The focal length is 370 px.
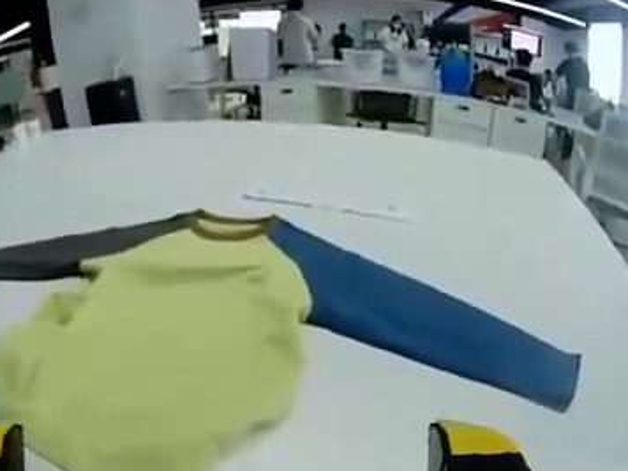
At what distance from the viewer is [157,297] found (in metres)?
0.39

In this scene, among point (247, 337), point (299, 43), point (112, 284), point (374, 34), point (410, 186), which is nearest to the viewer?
point (247, 337)

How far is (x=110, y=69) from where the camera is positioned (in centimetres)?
255.1

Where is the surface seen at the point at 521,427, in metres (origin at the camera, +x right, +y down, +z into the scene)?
(0.196, 0.158, 0.264)

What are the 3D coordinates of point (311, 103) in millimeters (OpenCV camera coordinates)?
(12, -886, 2414)

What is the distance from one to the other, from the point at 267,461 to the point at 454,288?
11.99 inches

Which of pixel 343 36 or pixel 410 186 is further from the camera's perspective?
pixel 343 36

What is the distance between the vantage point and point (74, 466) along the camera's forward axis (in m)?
0.20

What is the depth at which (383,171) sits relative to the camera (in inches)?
30.94

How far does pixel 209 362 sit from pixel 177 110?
311.8 cm

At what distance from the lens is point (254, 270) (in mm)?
449

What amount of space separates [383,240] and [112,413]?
1.350 feet

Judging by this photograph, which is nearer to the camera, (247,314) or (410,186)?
(247,314)

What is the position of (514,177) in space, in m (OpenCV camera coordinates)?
(0.503, -0.148, 0.825)

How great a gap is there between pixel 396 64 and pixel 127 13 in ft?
6.71

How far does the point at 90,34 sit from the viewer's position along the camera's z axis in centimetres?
242.8

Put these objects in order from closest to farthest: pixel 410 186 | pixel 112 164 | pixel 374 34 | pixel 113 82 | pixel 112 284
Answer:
1. pixel 112 284
2. pixel 410 186
3. pixel 112 164
4. pixel 113 82
5. pixel 374 34

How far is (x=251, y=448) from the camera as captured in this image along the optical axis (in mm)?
248

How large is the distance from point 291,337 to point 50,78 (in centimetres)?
390.3

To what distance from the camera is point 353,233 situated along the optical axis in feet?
1.80

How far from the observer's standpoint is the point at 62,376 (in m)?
0.27

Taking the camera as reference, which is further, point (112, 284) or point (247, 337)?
point (112, 284)

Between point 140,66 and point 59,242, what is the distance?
2594 millimetres
